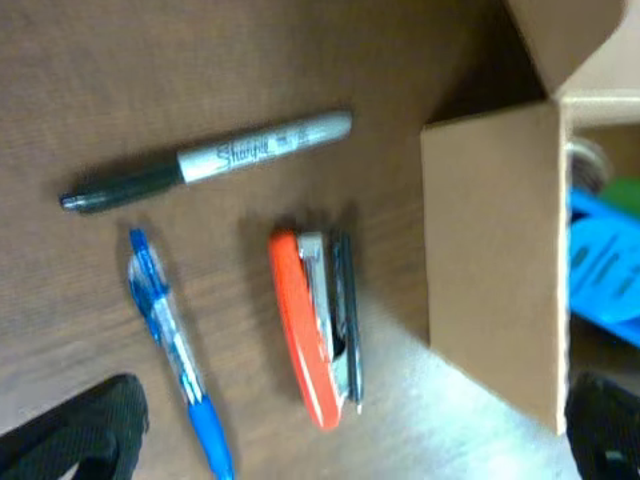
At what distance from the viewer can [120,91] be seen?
203 mm

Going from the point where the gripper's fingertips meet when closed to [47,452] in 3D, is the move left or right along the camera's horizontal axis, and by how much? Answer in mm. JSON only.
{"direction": "left", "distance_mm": 50}

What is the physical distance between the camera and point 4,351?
205 millimetres

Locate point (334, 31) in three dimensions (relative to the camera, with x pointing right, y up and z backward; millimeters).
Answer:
(8, 108, -223)

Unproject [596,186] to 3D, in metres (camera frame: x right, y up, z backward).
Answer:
(0.175, 0.034, -0.257)

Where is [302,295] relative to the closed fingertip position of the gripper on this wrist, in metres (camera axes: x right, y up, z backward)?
(-0.017, 0.007, -0.122)

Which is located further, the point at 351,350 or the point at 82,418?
the point at 351,350

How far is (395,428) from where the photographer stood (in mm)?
264

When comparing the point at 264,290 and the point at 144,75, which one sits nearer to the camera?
the point at 144,75

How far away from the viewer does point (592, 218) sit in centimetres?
19.0

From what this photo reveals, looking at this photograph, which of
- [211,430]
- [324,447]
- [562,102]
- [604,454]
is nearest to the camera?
[604,454]

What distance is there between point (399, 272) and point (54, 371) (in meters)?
0.179

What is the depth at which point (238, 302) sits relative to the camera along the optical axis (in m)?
0.229

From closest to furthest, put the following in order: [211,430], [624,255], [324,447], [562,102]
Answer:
[562,102] < [624,255] < [211,430] < [324,447]

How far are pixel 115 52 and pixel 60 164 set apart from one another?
0.055 meters

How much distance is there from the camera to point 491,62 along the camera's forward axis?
0.249m

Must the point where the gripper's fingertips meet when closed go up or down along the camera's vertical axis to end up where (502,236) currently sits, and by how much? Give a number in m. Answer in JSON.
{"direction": "up", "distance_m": 0.035}

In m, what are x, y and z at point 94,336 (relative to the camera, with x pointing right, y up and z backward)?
(-0.106, -0.046, -0.214)

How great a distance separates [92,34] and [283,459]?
233 millimetres

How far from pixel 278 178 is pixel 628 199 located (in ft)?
0.652

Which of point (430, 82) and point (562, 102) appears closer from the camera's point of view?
point (562, 102)

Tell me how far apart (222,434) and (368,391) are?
0.278ft

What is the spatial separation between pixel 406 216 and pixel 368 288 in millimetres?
47

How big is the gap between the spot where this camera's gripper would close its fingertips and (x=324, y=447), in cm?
18.1

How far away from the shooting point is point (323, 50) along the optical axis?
0.732ft

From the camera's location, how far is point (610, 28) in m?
0.127

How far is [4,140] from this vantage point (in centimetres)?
19.5
